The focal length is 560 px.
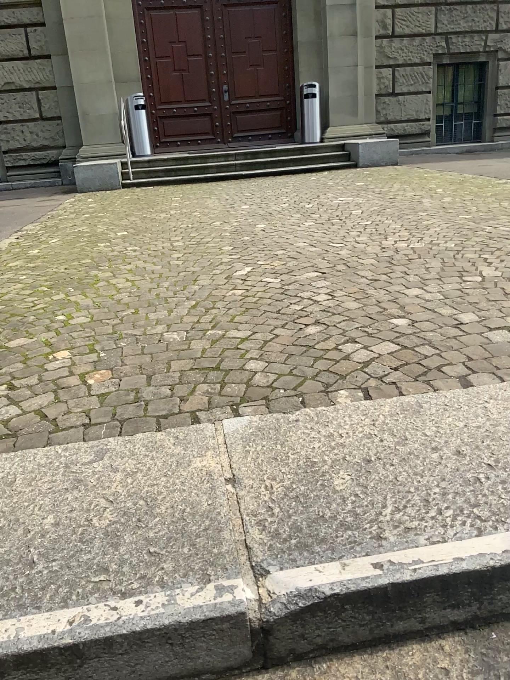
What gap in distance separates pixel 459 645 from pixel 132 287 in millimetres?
2461

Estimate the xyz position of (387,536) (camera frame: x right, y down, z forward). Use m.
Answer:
(0.28, 0.42, 1.16)

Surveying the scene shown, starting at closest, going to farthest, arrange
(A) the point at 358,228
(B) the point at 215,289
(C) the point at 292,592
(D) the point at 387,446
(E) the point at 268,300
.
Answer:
(C) the point at 292,592 < (D) the point at 387,446 < (E) the point at 268,300 < (B) the point at 215,289 < (A) the point at 358,228

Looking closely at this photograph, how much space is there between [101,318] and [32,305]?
1.62 ft

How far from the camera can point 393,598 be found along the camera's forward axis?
42.4 inches

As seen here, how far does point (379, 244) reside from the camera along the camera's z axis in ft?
11.6

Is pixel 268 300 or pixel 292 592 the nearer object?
pixel 292 592

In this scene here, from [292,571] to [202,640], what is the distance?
0.69 ft

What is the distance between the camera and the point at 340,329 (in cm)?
227

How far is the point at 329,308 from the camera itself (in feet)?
8.27

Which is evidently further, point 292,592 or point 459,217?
point 459,217

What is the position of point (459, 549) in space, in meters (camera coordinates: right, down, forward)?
(0.40, 0.42, 1.10)

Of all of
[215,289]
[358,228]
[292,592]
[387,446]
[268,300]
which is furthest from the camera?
[358,228]

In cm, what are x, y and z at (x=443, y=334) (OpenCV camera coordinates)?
(72, 1, 213)

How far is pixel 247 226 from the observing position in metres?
4.53

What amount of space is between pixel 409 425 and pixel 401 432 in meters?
0.05

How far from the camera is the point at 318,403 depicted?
1707 mm

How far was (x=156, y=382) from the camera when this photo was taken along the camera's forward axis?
195 cm

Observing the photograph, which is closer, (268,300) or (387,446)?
(387,446)

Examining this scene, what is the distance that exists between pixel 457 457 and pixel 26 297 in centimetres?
243

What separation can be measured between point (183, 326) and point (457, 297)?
121cm

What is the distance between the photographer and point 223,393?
183cm

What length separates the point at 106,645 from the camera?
3.32 ft
